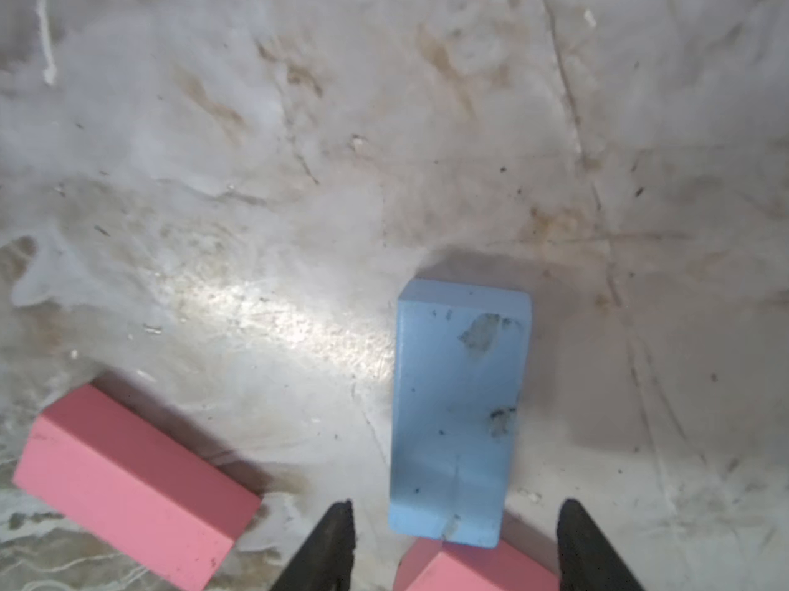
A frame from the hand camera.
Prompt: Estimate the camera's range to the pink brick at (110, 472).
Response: 11 cm

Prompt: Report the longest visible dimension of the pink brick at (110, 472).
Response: 6 cm

